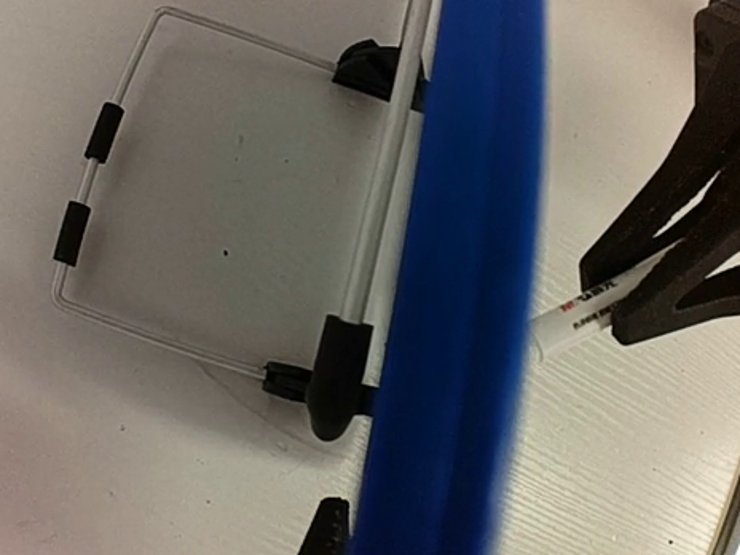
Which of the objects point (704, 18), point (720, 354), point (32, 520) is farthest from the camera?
point (720, 354)

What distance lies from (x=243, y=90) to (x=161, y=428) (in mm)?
166

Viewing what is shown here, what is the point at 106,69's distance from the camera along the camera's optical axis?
0.238 meters

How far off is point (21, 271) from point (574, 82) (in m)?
0.332

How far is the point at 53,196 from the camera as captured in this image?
0.221m

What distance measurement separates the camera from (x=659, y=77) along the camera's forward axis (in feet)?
1.129

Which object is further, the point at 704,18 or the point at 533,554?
the point at 533,554

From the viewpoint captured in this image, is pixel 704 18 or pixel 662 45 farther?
pixel 662 45

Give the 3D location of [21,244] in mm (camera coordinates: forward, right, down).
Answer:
(212, -159, -12)

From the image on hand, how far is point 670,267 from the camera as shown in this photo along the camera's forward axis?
0.107m

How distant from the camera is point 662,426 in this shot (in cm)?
28.2

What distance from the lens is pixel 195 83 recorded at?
25.0 cm

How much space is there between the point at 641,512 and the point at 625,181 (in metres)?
0.201

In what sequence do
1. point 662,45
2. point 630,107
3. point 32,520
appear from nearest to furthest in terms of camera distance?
point 32,520
point 630,107
point 662,45

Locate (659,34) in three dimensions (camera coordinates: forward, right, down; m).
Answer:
(0.357, 0.230, -0.189)

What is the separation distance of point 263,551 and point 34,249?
0.552ft

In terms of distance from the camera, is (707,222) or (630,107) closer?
(707,222)

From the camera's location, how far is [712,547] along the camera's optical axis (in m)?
0.276

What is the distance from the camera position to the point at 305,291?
245mm

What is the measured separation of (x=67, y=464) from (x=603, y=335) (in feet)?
0.902

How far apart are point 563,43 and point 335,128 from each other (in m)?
0.176

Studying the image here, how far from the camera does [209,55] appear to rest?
255 millimetres

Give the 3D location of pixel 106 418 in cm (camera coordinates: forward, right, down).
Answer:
(21.0, -11.3, 6.2)
